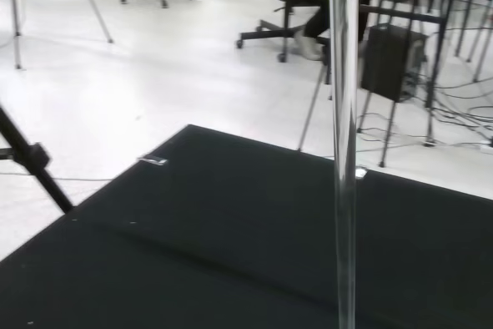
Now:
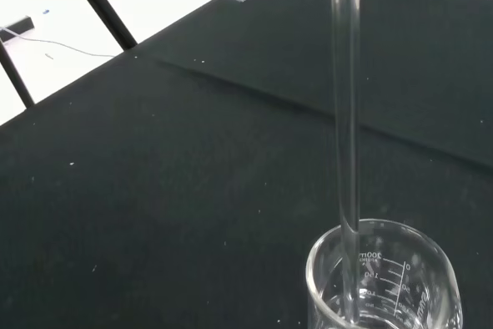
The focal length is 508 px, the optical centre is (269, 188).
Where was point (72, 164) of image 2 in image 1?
[27, 325]
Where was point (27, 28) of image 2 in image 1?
out of view
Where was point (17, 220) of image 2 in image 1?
out of view
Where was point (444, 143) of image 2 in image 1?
[317, 293]
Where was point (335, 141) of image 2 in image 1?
[240, 294]
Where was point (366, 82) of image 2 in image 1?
[261, 241]
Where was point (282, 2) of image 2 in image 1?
[193, 168]
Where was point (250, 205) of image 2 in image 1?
out of view
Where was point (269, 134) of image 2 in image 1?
[188, 289]
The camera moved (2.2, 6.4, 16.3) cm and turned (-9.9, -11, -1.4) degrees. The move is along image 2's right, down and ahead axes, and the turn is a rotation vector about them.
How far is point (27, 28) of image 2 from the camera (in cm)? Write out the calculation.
Same point in image 1: out of view, so can't triangulate
Estimated depth: about 228.5 cm
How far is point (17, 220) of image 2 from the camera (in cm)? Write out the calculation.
Same point in image 1: out of view, so can't triangulate
Estimated depth: about 40.3 cm
